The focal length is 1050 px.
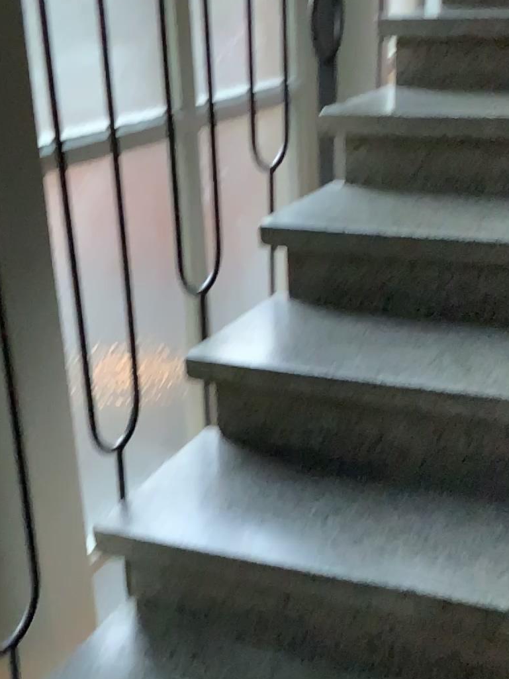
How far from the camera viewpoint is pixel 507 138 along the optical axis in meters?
2.10

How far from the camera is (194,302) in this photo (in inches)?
102

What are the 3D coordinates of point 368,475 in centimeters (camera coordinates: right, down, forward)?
(18, 22, 170)

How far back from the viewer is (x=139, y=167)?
2438mm

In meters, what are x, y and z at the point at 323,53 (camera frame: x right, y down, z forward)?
(0.19, -0.77, 2.88)

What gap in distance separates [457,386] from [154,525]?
516mm

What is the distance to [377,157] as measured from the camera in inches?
86.9

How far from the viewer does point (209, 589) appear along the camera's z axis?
152cm

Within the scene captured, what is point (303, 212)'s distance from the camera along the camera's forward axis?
215 cm

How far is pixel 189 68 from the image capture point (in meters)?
2.48

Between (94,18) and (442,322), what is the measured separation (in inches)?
39.3

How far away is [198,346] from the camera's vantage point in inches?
73.7

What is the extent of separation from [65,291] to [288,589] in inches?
21.2

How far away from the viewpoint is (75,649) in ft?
6.26

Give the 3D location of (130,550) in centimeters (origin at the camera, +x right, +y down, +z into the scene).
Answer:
(-18, 31, 154)
